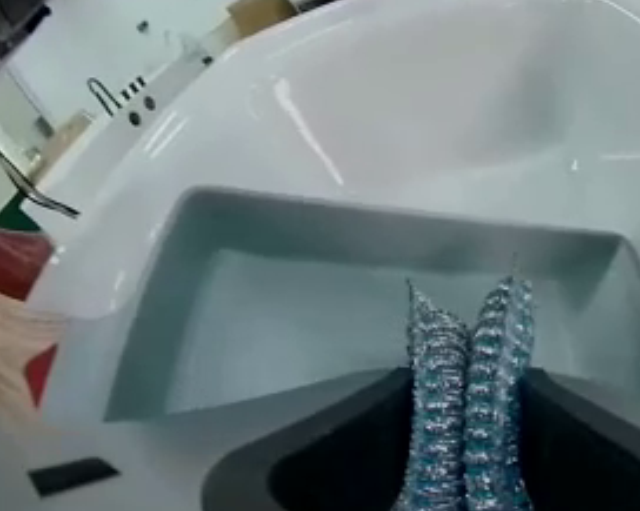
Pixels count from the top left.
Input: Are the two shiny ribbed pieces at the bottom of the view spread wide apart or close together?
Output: They are close together, side by side.
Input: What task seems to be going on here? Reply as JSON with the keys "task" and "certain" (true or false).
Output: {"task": "working over a glossy white tub or basin, possibly cleaning it", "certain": false}
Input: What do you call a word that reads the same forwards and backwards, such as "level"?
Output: A palindrome
Input: For this image, determine the depth of point (518, 69). Answer in metres.
Output: About 0.171 metres
Input: Measure how far point (528, 12) and the spot near (452, 432) are from each other. Answer in metres.
Output: About 0.217 metres
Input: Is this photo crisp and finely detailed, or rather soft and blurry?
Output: It is rather soft and blurry, with little fine detail.
